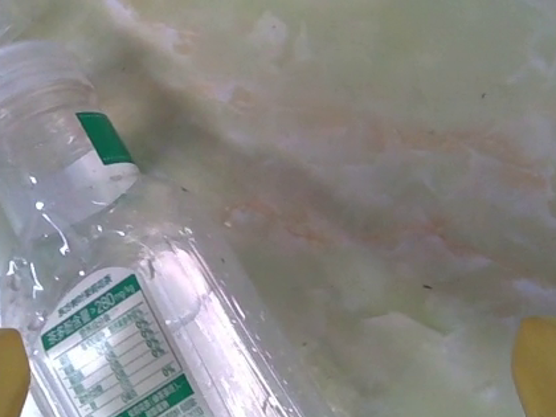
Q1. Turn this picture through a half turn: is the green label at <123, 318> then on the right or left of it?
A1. right

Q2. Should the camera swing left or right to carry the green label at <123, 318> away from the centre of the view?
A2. right

